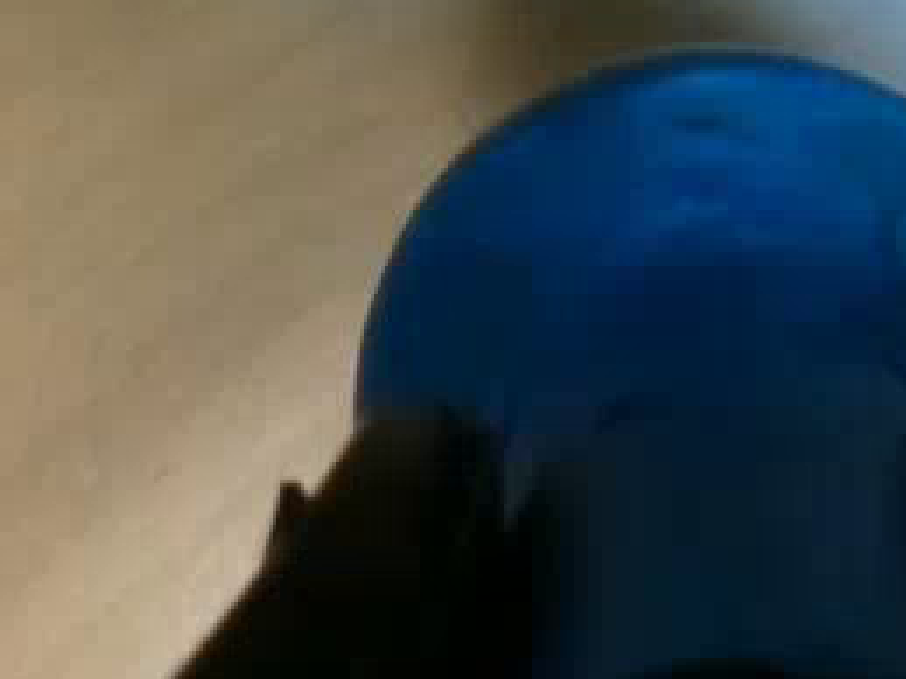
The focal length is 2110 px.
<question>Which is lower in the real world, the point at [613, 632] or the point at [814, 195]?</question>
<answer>the point at [814, 195]</answer>
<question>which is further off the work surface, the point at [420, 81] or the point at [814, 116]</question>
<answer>the point at [814, 116]</answer>
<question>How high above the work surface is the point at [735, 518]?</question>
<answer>4 inches</answer>
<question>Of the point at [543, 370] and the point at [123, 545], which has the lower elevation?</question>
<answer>the point at [123, 545]</answer>
